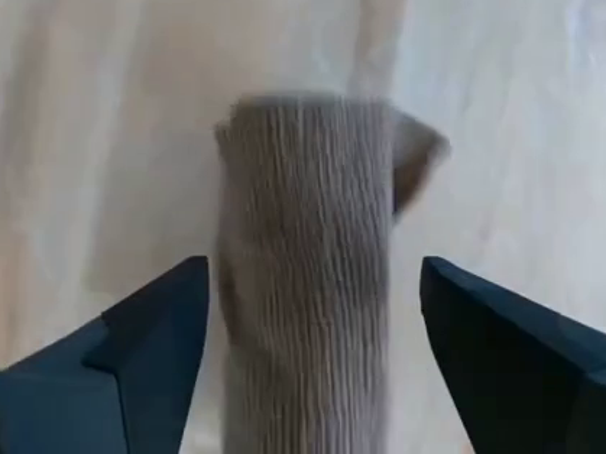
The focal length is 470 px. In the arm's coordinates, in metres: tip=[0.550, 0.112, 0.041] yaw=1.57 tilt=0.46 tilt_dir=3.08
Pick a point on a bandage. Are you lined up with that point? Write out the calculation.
Bandage: pixel (308, 252)
Going straight down, the gripper lands at: (319, 275)
Error right in the image ≈ -0.002 m
Error up in the image ≈ 0.005 m
Image right, in the arm's axes = (cos(yaw), sin(yaw)) = (cos(1.57), sin(1.57)) = (0.001, 1.000)
Image up, in the arm's axes = (-sin(yaw), cos(yaw)) = (-1.000, 0.001)
Move = error right · image right + error up · image up = -0.002 · (0.001, 1.000) + 0.005 · (-1.000, 0.001) = (-0.005, -0.002) m
Goal = tip + move = (0.550, 0.112) + (-0.005, -0.002) = (0.545, 0.110) m
Length of the move = √((-0.005)² + (-0.002)²) = 0.005 m
Lined up (within 0.02 m)? 0.005 < 0.02, so yes
